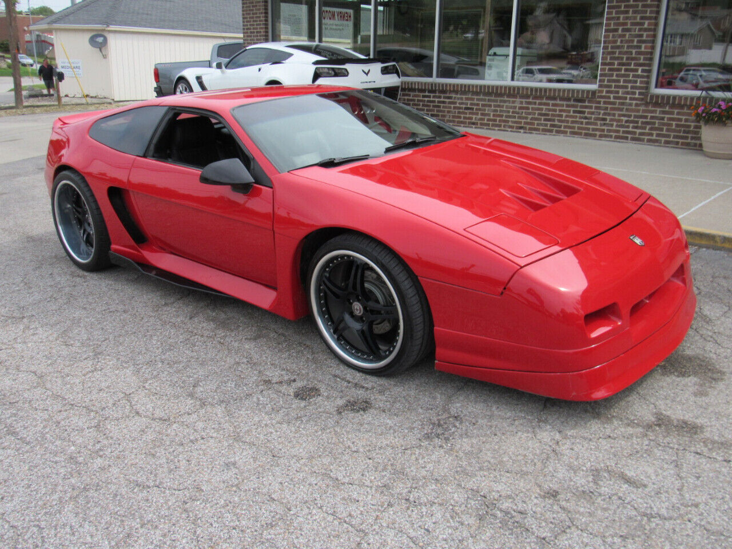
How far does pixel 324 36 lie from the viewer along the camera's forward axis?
14.0 meters

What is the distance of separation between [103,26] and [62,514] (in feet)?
92.4

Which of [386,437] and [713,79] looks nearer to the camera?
[386,437]

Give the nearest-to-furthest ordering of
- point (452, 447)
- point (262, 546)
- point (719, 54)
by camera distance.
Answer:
point (262, 546)
point (452, 447)
point (719, 54)

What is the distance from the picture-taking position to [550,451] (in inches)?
101

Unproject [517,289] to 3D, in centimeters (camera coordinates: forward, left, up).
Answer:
(257, -61, -6)

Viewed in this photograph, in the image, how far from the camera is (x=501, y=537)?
6.99 ft

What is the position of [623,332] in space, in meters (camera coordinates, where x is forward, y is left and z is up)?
(2.65, -1.08, -0.24)

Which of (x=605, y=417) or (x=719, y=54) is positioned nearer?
(x=605, y=417)

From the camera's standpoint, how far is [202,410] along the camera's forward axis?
9.69ft

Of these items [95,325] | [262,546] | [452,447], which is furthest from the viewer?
[95,325]

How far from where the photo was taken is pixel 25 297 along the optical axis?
435cm

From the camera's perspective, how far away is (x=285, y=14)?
14.3m

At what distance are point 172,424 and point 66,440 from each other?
17.6 inches

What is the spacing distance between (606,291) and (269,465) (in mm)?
1552

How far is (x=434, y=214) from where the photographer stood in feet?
9.38

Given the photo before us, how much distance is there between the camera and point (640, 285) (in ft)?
9.16

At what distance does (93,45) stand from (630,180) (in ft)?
84.6

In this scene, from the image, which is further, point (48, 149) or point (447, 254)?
point (48, 149)

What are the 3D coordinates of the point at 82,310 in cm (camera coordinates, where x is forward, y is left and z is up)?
(412, 185, -23)

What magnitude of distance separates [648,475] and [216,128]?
313cm

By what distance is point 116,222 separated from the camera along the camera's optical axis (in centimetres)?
431

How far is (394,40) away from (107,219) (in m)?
9.45
